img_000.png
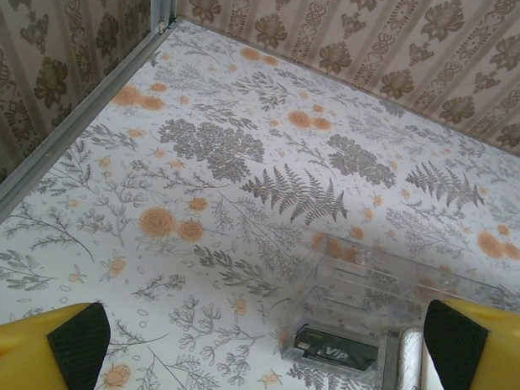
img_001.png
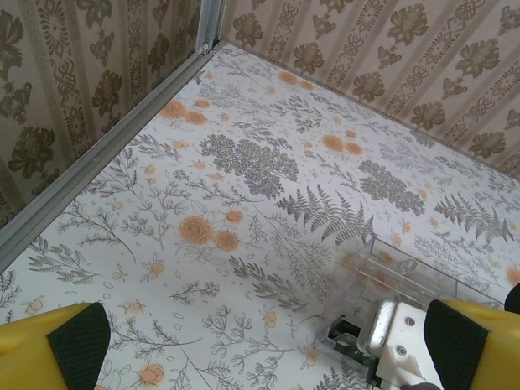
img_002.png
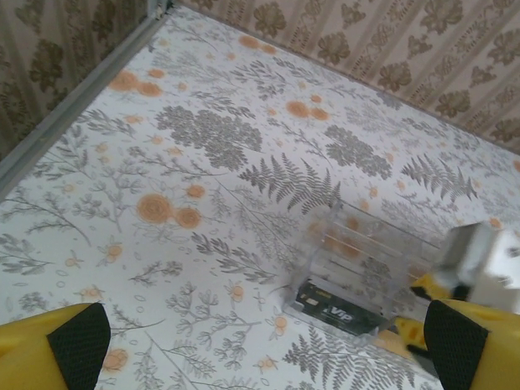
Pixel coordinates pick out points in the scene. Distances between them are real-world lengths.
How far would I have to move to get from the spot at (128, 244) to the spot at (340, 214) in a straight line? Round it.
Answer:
Approximately 28 cm.
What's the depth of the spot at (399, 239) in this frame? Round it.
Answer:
Depth: 47 cm.
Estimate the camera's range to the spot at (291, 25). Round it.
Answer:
Somewhere near 65 cm.
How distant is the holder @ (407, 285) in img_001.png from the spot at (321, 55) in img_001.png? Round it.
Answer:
Best guess: 48 cm.
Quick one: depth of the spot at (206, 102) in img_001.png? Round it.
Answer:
It's 55 cm away.
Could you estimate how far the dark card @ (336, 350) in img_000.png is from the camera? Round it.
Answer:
Roughly 32 cm from the viewpoint.
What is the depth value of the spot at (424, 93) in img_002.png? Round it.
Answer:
It's 69 cm away.
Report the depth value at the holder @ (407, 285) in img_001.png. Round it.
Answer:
44 cm from the camera.
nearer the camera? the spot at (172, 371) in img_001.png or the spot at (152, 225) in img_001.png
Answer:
Pretty sure it's the spot at (172, 371) in img_001.png.
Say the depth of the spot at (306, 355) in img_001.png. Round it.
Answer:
I'd say 35 cm.
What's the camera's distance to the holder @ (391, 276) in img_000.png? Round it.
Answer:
43 cm, roughly.
